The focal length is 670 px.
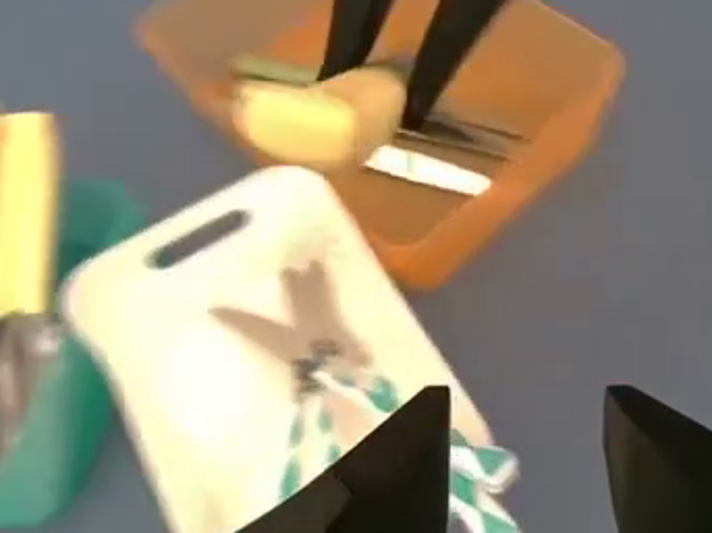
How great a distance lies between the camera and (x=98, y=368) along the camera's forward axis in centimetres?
38.3

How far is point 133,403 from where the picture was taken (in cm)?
34.7

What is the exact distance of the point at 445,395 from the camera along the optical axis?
100 mm

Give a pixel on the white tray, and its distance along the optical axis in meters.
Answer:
(202, 307), 0.378 meters

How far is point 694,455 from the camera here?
0.239 ft

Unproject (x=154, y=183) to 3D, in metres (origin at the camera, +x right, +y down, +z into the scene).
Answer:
(-0.133, -0.055, 0.482)

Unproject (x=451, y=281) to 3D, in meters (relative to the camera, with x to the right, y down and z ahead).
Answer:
(0.059, 0.009, 0.405)

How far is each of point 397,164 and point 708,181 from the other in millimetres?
203

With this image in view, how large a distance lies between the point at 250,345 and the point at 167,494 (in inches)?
3.44

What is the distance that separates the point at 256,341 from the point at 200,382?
35 millimetres

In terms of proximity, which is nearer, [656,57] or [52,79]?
[656,57]

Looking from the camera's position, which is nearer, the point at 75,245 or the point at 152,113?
the point at 75,245

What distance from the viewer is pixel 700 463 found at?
70mm

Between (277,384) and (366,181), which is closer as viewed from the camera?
(277,384)

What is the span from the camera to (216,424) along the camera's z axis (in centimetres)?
35.7

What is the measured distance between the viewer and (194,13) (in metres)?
0.465

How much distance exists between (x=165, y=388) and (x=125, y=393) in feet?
0.062

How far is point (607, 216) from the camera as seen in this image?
1.335 ft
